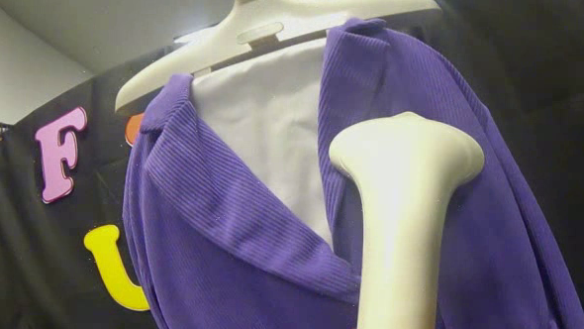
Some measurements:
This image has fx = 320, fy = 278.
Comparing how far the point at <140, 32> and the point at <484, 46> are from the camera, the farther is the point at <140, 32>.
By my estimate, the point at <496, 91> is 82.3 cm from the camera.
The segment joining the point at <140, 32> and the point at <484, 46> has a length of 223.7 cm.
